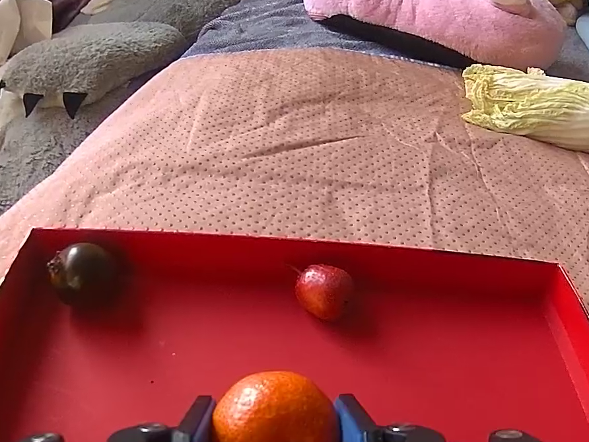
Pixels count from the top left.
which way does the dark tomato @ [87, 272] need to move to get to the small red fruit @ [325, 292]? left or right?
right
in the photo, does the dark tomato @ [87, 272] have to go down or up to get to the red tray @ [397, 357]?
down
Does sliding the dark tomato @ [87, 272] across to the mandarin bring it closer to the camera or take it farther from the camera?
closer
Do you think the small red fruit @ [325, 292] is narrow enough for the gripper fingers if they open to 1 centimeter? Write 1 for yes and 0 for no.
0
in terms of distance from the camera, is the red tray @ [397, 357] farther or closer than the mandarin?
farther
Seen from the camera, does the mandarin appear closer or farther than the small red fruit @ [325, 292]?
closer
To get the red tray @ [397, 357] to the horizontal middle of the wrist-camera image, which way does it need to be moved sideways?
left
